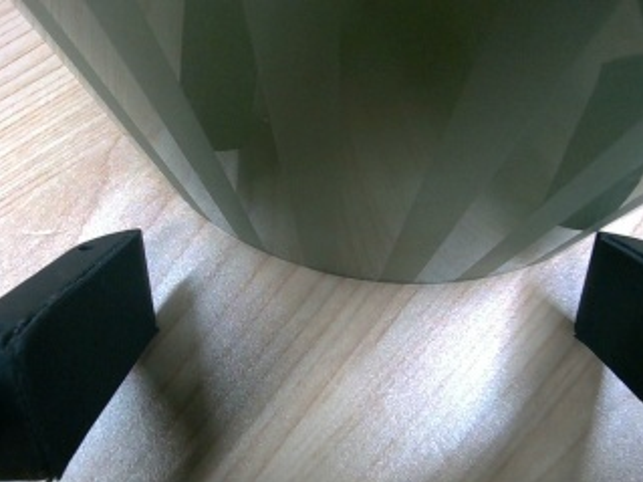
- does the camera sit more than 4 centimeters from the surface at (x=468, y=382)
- Yes.
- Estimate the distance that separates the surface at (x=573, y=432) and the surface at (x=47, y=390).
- 9.2 centimeters.
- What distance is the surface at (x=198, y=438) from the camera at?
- 8.7 centimeters.
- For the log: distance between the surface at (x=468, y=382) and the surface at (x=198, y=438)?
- 5.6 centimeters.
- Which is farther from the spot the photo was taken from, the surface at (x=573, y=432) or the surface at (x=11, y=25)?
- The surface at (x=11, y=25).
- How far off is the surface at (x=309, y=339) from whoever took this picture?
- 9.4 centimeters.
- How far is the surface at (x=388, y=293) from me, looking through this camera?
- 9.8 centimeters.
